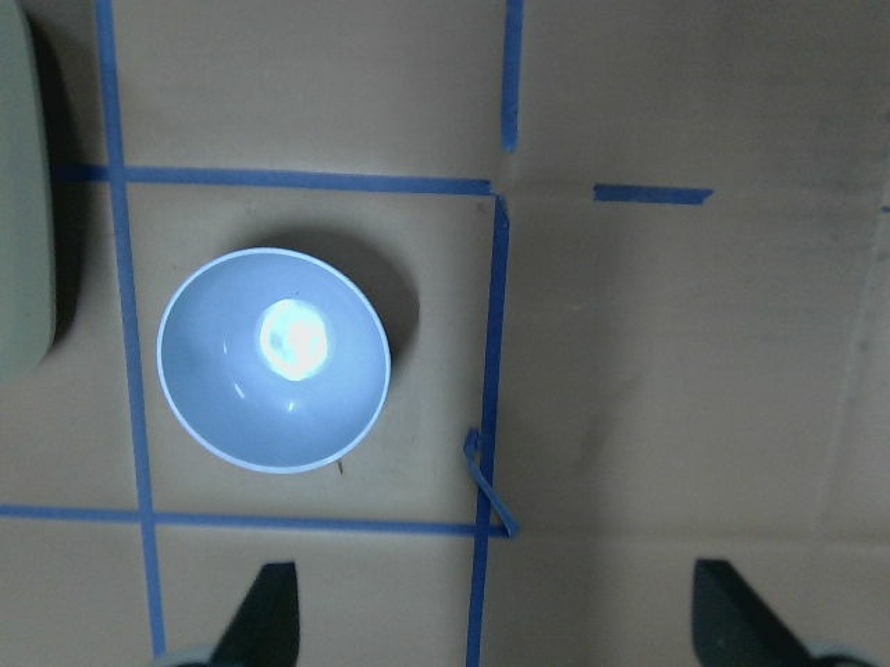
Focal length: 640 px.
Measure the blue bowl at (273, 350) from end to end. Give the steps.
True span ≈ 13.7 cm
Opposite edges: (157, 360), (390, 360)
Span in the image = 390 - 157 = 233 px
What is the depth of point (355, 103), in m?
0.39
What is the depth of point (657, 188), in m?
0.40
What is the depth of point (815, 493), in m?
0.46
